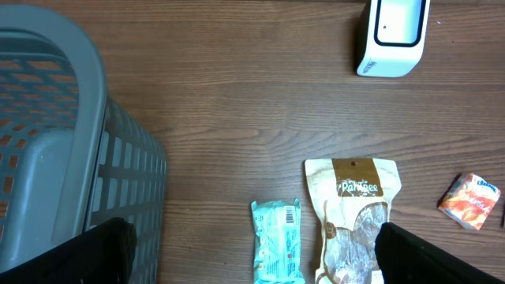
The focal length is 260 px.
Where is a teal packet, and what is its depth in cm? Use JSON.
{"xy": [276, 215], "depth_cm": 39.5}
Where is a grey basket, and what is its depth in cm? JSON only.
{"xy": [83, 160], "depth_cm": 13.1}
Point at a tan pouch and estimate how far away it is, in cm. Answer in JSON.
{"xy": [355, 184], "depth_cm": 39.0}
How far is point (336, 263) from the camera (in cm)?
36.2
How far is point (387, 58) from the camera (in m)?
0.402
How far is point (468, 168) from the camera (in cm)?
42.5
